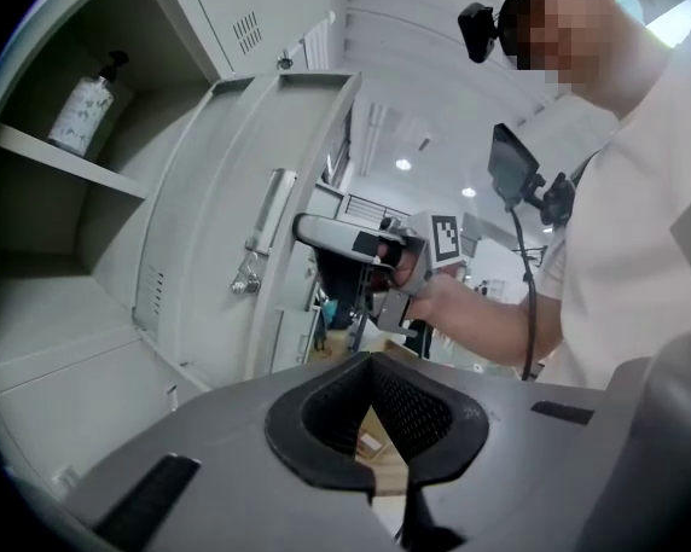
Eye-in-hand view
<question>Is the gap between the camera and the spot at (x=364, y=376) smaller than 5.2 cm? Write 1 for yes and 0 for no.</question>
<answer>0</answer>
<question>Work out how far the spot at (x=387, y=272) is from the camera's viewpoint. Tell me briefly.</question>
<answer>19 cm or so.</answer>
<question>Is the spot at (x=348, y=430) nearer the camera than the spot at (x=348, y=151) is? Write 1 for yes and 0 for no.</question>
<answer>1</answer>
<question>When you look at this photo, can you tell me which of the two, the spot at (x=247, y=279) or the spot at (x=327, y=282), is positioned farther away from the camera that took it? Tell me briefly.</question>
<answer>The spot at (x=327, y=282) is further.</answer>
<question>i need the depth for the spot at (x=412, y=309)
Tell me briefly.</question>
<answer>That's 22 cm.</answer>
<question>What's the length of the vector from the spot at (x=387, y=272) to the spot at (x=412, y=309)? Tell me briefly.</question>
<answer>Around 7 cm.</answer>
